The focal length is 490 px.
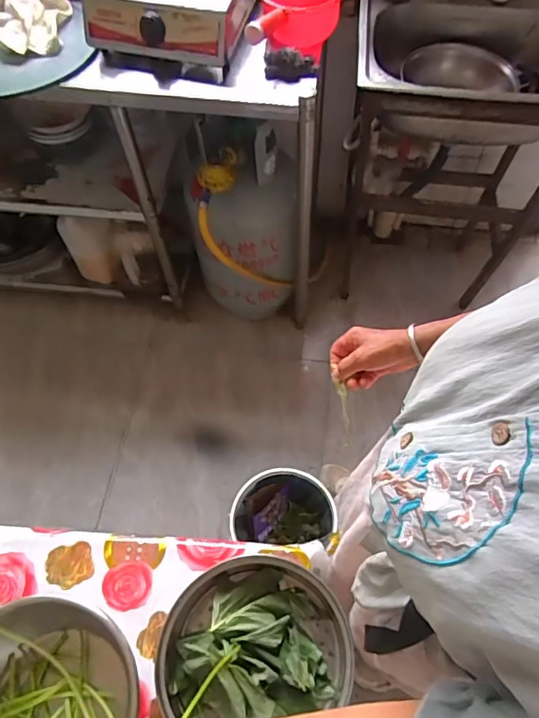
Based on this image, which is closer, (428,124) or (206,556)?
(206,556)

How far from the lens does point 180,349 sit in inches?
66.88

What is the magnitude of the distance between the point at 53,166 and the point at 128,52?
0.474 meters

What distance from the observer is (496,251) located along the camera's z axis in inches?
61.70

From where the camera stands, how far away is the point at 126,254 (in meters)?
1.590

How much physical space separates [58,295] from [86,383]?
300mm

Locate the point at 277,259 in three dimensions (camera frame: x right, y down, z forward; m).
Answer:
(0.025, -0.280, 1.422)

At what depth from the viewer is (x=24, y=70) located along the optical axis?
1057mm

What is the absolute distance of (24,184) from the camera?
142.7 cm

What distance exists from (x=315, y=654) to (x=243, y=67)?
1.115m

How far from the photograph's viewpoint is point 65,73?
1.057m

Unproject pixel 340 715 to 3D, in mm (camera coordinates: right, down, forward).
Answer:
(62, 309, 408)

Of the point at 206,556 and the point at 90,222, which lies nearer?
the point at 206,556

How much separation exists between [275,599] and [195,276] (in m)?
1.250

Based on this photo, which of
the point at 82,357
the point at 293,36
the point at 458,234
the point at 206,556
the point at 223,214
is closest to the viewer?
the point at 206,556

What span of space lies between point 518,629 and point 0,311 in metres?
1.819

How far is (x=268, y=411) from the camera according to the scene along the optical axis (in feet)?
5.143

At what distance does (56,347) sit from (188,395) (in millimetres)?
442

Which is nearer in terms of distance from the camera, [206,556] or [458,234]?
[206,556]

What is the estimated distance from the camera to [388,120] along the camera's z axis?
1.128 metres

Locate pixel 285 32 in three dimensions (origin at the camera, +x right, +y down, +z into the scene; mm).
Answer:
(36, -681, 1080)

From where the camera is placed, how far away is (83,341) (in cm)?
162.3

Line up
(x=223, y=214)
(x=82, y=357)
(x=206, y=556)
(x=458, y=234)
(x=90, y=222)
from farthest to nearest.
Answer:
1. (x=458, y=234)
2. (x=82, y=357)
3. (x=90, y=222)
4. (x=223, y=214)
5. (x=206, y=556)
